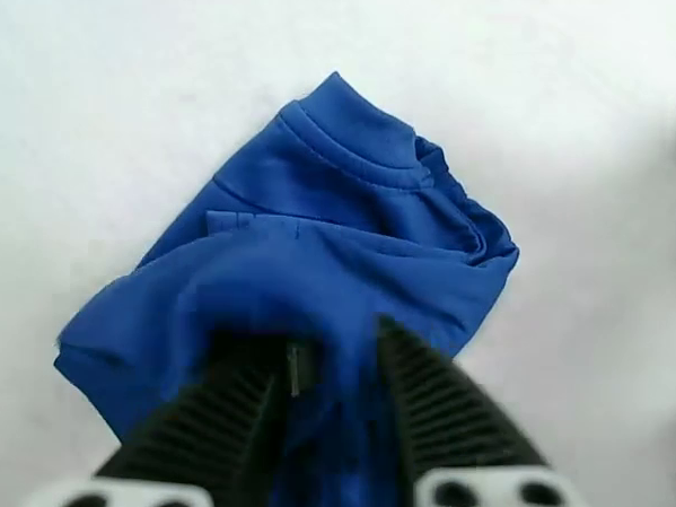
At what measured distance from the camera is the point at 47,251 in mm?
206

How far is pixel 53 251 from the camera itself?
206mm

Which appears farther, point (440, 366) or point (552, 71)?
point (552, 71)

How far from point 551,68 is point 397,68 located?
0.05 metres

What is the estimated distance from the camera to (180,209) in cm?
20.0

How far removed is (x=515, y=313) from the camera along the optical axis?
205mm

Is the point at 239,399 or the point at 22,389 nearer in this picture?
the point at 239,399

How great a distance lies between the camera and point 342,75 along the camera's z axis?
7.33 inches

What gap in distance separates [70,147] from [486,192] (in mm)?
160

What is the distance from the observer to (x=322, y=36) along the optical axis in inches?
7.23

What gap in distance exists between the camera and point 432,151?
0.611ft

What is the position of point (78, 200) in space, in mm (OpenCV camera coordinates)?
(-102, -21, 201)

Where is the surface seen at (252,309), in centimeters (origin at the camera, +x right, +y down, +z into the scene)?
(-2.0, 1.3, 11.9)

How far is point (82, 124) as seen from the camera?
0.636ft

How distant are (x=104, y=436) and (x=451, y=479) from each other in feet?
0.64

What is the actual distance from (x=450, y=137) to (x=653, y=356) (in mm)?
119

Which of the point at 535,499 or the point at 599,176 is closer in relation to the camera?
the point at 535,499
